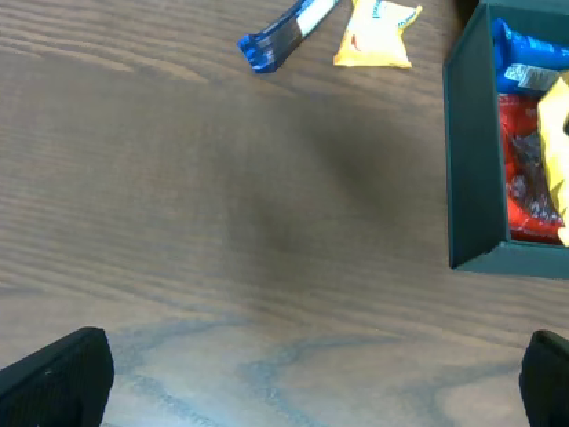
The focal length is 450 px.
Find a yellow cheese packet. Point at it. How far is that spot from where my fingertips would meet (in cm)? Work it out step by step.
Where the fingertips would meet: at (309, 354), depth ≈ 9.5 cm
Yellow cheese packet: at (372, 46), depth ≈ 36.5 cm
Forward = object depth - fingertip depth = 36.5 - 9.5 = 27.0 cm
Right of the fingertips ≈ 4.9 cm
Down from the fingertips ≈ -15.6 cm
Straight-line distance = √(forward² + right² + down²) = √(27.0² + 4.9² + (-15.6)²) = 31.6 cm
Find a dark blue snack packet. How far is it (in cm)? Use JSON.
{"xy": [265, 46], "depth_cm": 35.4}
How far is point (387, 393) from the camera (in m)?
0.298
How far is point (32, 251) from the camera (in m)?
0.309
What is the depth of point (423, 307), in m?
0.319
